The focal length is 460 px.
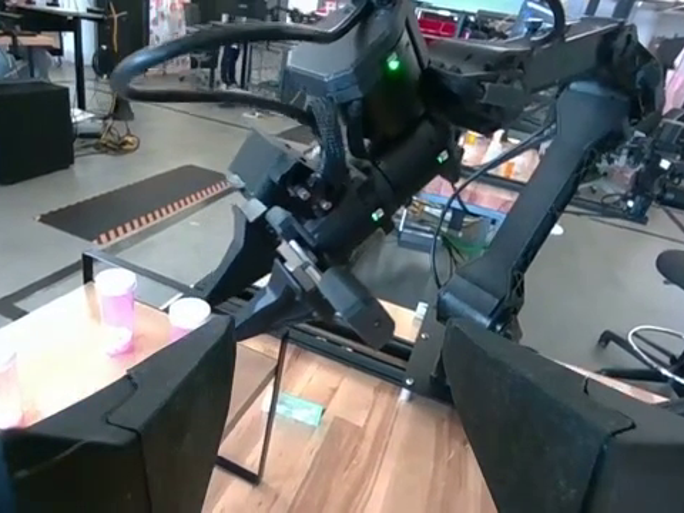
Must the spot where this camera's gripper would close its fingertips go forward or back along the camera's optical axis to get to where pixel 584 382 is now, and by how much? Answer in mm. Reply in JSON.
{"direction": "back", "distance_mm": 33}

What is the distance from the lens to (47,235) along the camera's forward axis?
2343 millimetres

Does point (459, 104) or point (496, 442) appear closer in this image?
point (496, 442)

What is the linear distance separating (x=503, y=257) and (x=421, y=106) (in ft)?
0.937

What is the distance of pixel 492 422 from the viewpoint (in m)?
0.087

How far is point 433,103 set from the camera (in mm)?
282

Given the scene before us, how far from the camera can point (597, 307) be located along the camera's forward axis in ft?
8.595

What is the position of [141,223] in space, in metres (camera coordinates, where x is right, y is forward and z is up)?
(-1.195, 2.666, 0.200)

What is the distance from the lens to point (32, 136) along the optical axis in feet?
9.406

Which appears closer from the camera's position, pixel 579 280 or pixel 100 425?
pixel 100 425

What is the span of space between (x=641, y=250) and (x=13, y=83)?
4.577 metres

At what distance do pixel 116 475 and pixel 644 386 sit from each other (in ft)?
7.608

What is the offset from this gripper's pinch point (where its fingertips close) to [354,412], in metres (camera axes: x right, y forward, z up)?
(0.012, 0.425, -0.161)

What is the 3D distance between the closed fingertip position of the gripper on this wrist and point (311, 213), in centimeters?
18.2

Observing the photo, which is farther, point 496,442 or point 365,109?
point 365,109

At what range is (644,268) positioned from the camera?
324.3 centimetres

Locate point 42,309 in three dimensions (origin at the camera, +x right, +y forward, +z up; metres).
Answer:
(-0.252, 0.366, -0.045)

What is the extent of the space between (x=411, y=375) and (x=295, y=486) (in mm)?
206

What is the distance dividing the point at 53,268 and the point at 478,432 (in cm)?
244.0

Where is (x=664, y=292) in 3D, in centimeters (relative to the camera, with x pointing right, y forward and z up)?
(196.9, 295.8, -22.3)

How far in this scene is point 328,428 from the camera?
0.508 metres

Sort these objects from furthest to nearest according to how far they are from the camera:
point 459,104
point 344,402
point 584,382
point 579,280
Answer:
point 579,280 > point 344,402 > point 459,104 > point 584,382

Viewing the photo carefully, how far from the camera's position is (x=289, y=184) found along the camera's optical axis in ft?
0.919

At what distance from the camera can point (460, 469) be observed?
49.3 cm

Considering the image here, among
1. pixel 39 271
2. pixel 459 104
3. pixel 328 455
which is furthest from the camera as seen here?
pixel 39 271

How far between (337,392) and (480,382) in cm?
49.2

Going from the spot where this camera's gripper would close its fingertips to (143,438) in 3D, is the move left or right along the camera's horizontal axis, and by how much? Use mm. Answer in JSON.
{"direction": "left", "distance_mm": 26}
